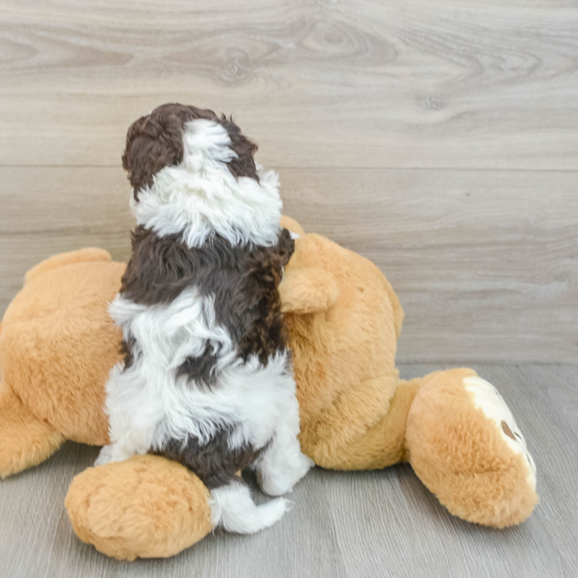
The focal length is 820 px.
Does the spot at (336, 146) or the plush lion toy sit farther from the camera?

The spot at (336, 146).

how far away is the puppy @ (205, 317) from the camera in this shot

Roughly 0.53 m.

What's the as-the-crow-flies distance from the puppy @ (205, 317) to the plush lion toy @ (330, 399)?

Roughly 0.14 m.

distance from camera to the spot at (222, 211)?

Roughly 0.53 m.

Depth of the spot at (252, 278) from the viewer?

Roughly 0.54 m.

Guess how far the spot at (461, 490) is from the lens.

Roughly 0.56 m.

